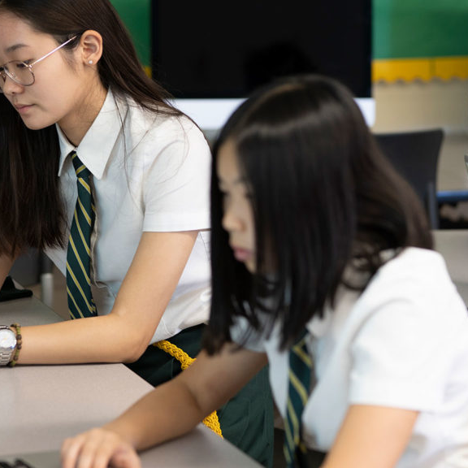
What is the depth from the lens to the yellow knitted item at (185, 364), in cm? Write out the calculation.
Edge pixels: (160, 341), (222, 436)
Physical span parallel to the image plane ~ 22.5 cm
Apparent span = sqrt((222 - 160)**2 + (436 - 341)**2) = 113 px
Focal length ~ 1780 px
Depth = focal length * physical span / apparent span = 1780 * 22.5 / 113 = 354.4 cm
